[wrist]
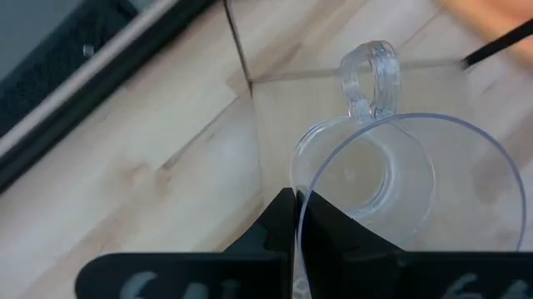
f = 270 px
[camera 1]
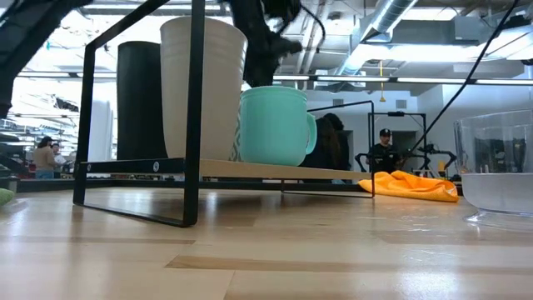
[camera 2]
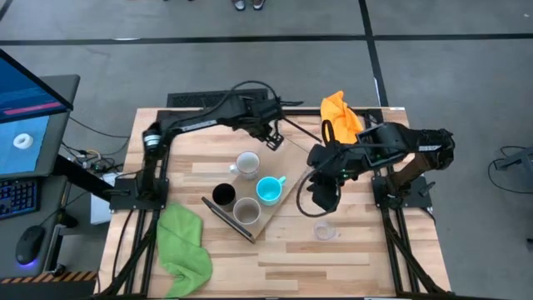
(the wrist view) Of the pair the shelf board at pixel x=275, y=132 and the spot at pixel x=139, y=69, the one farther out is the spot at pixel x=139, y=69.
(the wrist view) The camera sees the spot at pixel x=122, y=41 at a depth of 28.5 cm.
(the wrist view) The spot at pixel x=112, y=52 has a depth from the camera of 28.3 cm.
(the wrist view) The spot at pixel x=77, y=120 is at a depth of 28.8 cm.
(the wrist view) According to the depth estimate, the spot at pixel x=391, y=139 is 16.6 cm from the camera.
